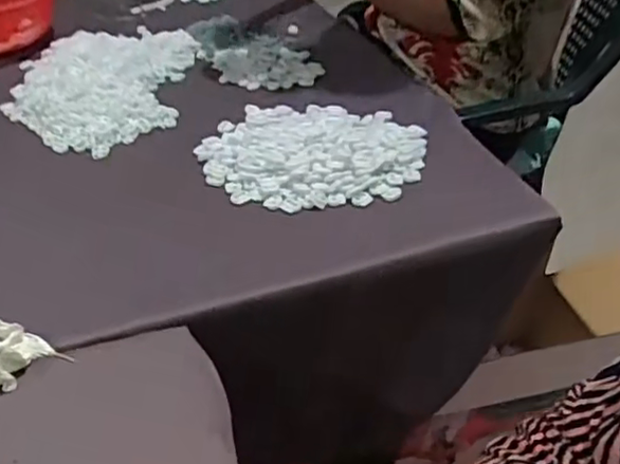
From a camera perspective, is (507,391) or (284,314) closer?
(284,314)

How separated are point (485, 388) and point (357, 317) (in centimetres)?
29.6

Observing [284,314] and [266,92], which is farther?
[266,92]

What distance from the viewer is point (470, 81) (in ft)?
3.049

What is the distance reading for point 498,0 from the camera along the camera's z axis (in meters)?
0.872

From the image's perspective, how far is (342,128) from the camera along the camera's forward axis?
32.27 inches

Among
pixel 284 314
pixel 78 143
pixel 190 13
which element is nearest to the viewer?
pixel 284 314

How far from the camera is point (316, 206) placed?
0.726 metres

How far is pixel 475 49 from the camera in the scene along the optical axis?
0.907 meters

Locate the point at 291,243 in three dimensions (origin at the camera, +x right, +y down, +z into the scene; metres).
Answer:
(-0.020, 0.013, 0.672)

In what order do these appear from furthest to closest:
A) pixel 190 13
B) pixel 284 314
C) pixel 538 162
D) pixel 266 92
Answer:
pixel 190 13 > pixel 538 162 > pixel 266 92 > pixel 284 314

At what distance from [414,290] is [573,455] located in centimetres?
31.1

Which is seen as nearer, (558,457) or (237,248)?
(558,457)

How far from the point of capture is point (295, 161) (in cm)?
76.4

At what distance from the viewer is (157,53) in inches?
39.96

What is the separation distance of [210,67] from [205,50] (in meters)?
0.034

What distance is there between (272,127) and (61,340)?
1.296 feet

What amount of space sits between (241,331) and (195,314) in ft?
0.169

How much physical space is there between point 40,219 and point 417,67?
55.6 centimetres

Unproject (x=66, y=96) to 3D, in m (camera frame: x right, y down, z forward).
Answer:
(-0.326, -0.179, 0.876)

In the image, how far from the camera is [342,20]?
1.085 meters

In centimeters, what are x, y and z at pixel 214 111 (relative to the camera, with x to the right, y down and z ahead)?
(-12.8, -15.7, 87.8)

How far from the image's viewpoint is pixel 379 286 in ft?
2.164
